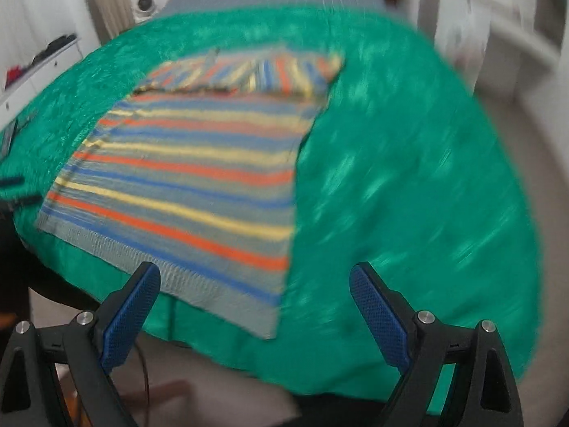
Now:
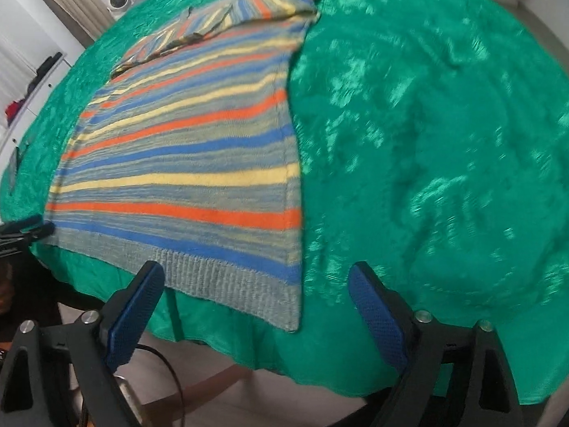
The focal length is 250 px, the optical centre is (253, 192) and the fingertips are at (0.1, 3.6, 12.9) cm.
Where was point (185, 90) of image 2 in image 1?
[208, 140]
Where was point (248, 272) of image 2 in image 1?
[242, 294]
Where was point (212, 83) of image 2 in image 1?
[233, 143]
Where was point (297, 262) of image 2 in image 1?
[280, 293]
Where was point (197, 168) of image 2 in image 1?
[214, 211]
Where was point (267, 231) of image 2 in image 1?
[263, 269]
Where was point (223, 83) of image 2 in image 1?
[242, 147]
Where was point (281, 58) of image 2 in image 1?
[293, 141]
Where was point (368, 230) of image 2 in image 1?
[332, 280]
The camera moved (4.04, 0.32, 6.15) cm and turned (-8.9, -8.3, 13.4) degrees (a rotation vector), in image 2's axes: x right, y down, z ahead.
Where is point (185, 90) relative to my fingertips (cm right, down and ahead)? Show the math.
Match in image 1: (208, 140)
Lens distortion: too large to triangulate
Depth by eye ≈ 23.9 cm
Right of the camera ≈ -7.2 cm
Down from the camera ≈ -10.7 cm
Offset = (right, down, depth) - fingertips = (-7.2, -10.7, 23.9) - (0.1, 3.6, 12.9) = (-7.3, -14.3, 11.0) cm
Between the fingers? no
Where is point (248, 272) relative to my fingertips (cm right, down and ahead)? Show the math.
Match in image 1: (242, 294)
Lens distortion: small
With the camera's turn undone = (242, 294) rotated by (8.9, 8.3, -13.4) degrees = (296, 248)
Shift in x = 296 - 248 = 48 px
Pixels from centre = 296 - 253 = 43 px
Depth = (focal length · move right - pixels from centre · move ahead) / shift = (250 · 4.04 - 43 · 6.15) / 48 = (1010 - 264.45) / 48 = 745.55 / 48 = 15.5 cm
Right of the camera = (x - centre x) · depth / focal length = (248 - 253) · 15.5 / 250 = -0.3 cm
Down from the camera = (y - centre y) · depth / focal length = (272 - 192) · 15.5 / 250 = 5.0 cm
Offset = (right, down, depth) - fingertips = (-0.3, 5.0, 15.5) - (0.1, 3.6, 12.9) = (-0.4, 1.4, 2.6) cm
Between the fingers? no
